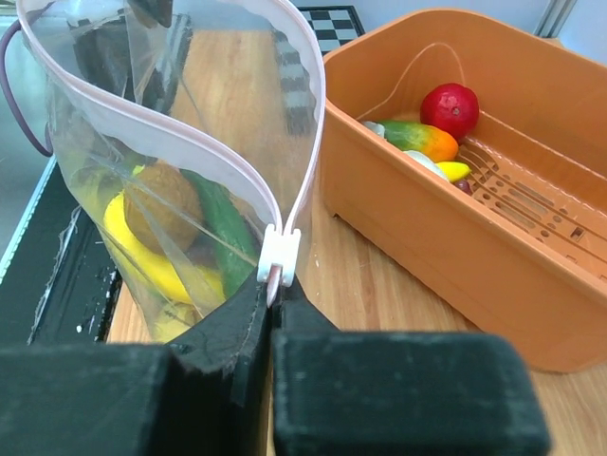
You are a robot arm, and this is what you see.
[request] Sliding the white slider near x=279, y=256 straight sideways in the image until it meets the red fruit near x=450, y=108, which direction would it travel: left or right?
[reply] right
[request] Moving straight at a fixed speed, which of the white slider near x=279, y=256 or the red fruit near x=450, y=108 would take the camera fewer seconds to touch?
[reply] the white slider
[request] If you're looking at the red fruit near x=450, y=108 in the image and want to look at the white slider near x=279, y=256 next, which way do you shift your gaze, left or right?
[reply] left
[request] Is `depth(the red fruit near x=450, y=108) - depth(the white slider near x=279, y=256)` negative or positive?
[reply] positive
